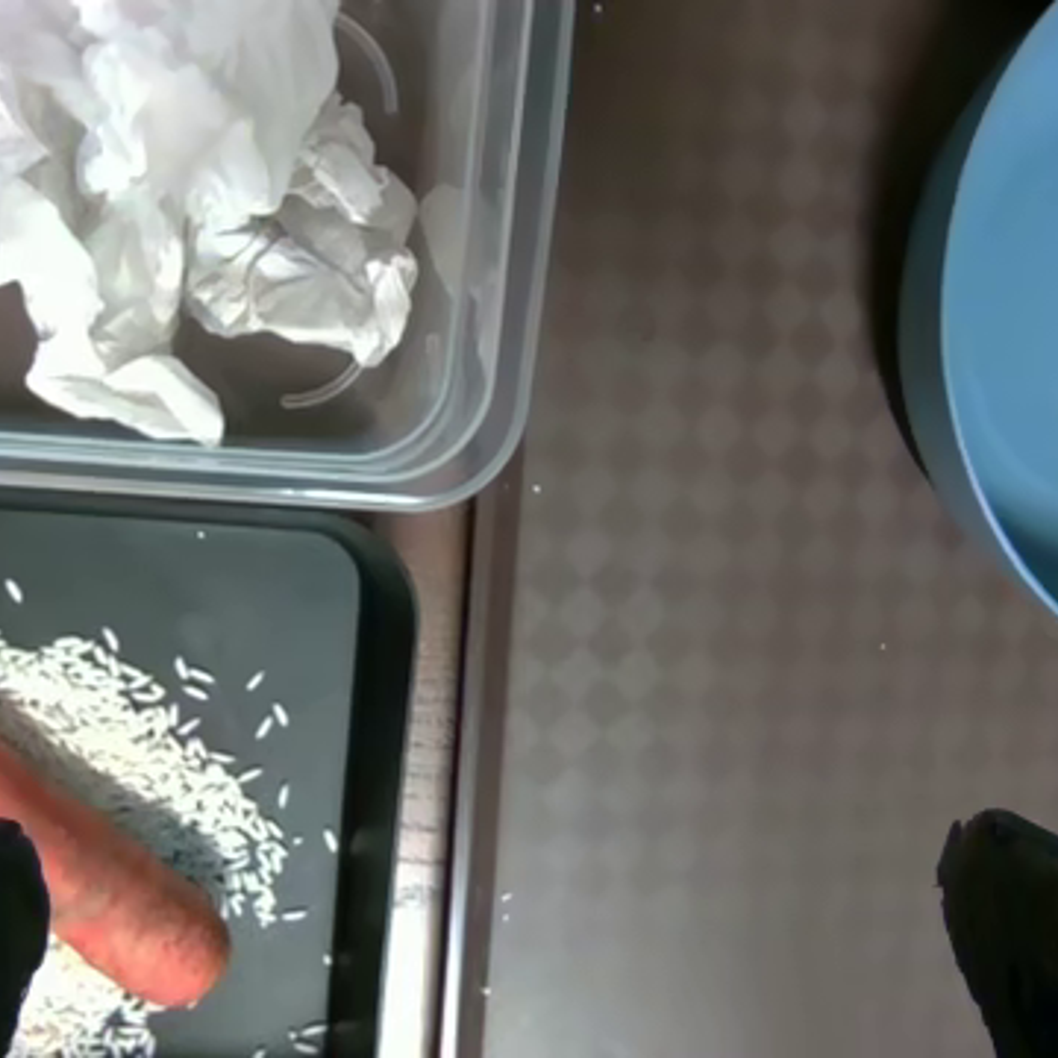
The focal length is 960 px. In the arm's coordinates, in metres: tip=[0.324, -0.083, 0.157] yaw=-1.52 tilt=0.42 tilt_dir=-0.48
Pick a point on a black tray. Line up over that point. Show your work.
Black tray: pixel (254, 589)
Where the gripper would land: (345, 598)
Error right in the image ≈ -0.023 m
Error up in the image ≈ 0.002 m
Image right, in the arm's axes = (cos(yaw), sin(yaw)) = (cos(-1.52), sin(-1.52)) = (0.051, -0.999)
Image up, in the arm's axes = (-sin(yaw), cos(yaw)) = (0.999, 0.051)
Move = error right · image right + error up · image up = -0.023 · (0.051, -0.999) + 0.002 · (0.999, 0.051) = (0.001, 0.023) m
Target = tip + move = (0.324, -0.083) + (0.001, 0.023) = (0.325, -0.060) m
Length of the move = √(0.001² + 0.023²) = 0.023 m
Lined up to begin with (within 0.02 m)? 0.023 ≥ 0.02, so no
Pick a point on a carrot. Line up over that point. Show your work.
Carrot: pixel (136, 921)
Where the gripper would land: (345, 598)
Error right in the image ≈ -0.051 m
Error up in the image ≈ -0.073 m
Image right, in the arm's axes = (cos(yaw), sin(yaw)) = (cos(-1.52), sin(-1.52)) = (0.051, -0.999)
Image up, in the arm's axes = (-sin(yaw), cos(yaw)) = (0.999, 0.051)
Move = error right · image right + error up · image up = -0.051 · (0.051, -0.999) + (-0.073) · (0.999, 0.051) = (-0.076, 0.047) m
Target = tip + move = (0.324, -0.083) + (-0.076, 0.047) = (0.248, -0.036) m
Length of the move = √((-0.076)² + 0.047²) = 0.089 m
Lined up to begin with (within 0.02 m)? 0.089 ≥ 0.02, so no
